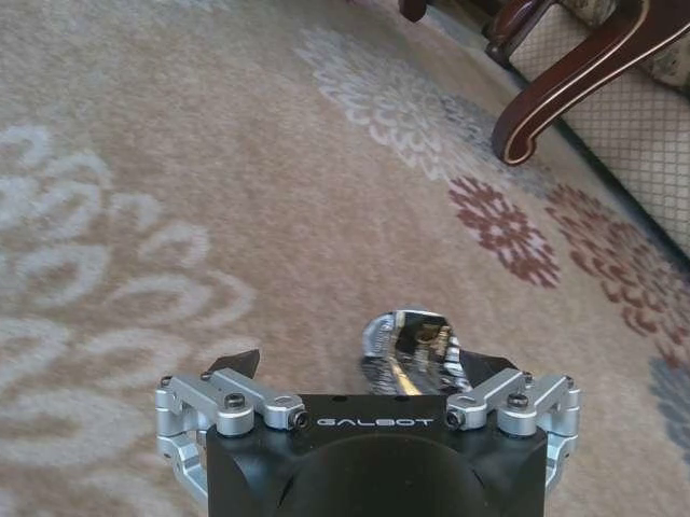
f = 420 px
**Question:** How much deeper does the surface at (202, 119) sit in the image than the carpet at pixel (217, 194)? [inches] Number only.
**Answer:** 2.2

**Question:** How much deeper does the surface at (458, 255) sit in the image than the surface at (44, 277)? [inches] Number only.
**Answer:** 10.3

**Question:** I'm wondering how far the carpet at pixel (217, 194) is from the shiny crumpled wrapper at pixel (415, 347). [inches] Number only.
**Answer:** 8.0

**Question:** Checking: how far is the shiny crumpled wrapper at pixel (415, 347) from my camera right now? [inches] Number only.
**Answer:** 11.7

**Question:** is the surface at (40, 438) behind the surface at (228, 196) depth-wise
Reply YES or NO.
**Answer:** NO.

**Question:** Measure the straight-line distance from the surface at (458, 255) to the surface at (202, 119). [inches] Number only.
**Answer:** 12.5

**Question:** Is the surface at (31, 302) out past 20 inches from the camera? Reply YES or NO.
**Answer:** NO.

